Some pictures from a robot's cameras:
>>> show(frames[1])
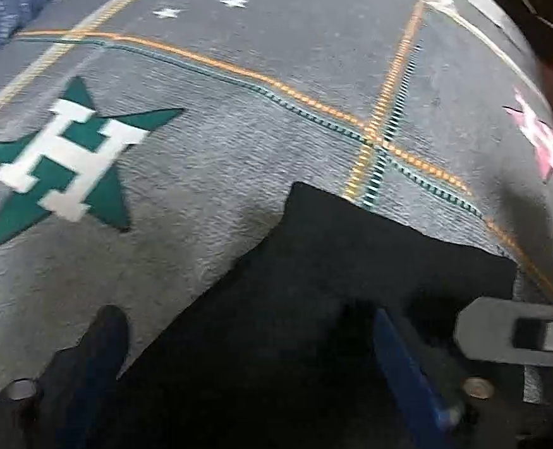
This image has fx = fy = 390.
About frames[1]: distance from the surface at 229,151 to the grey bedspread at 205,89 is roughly 4 cm
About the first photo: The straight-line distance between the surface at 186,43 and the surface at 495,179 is 21 cm.
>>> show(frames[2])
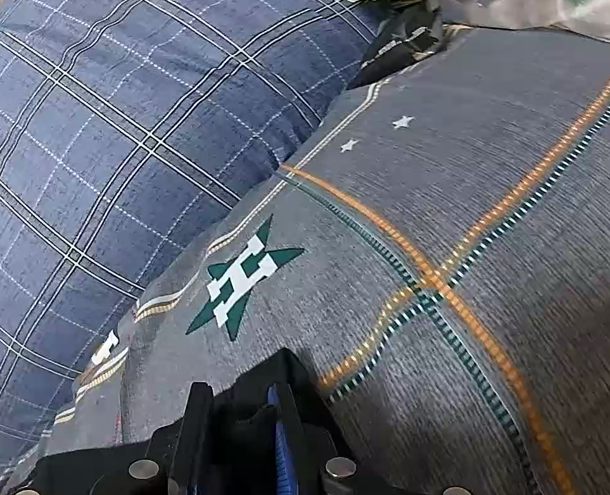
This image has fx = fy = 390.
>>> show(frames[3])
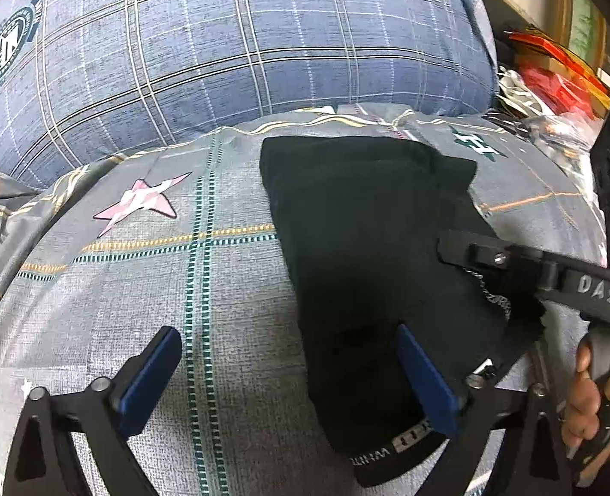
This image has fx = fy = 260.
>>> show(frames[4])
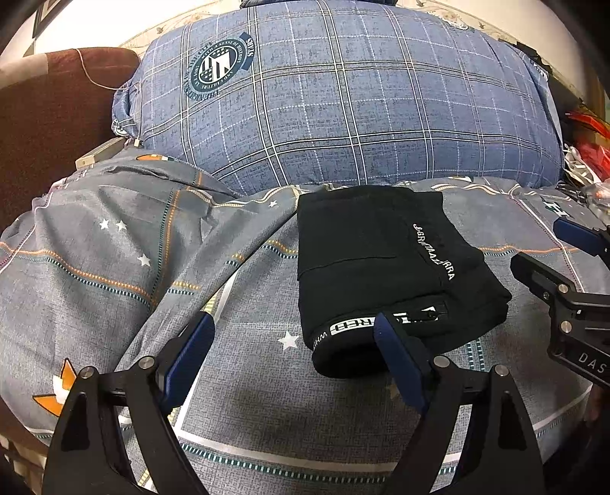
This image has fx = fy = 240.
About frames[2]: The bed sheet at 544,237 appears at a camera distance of 14 cm.
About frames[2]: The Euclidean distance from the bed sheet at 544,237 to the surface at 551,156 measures 5 cm.
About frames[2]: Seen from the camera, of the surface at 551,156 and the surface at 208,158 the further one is the surface at 208,158.
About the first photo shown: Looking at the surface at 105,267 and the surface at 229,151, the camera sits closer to the surface at 105,267.
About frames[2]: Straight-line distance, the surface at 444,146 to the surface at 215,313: 18 cm.
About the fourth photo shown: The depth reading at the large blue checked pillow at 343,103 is 36 cm.
